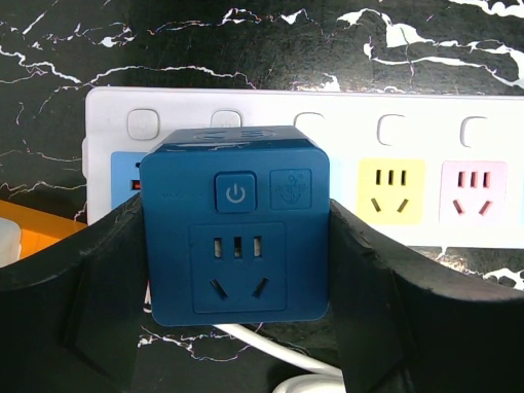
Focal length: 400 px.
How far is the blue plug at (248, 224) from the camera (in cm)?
12.5
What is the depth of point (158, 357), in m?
0.246
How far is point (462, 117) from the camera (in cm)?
19.9
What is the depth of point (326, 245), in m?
0.128
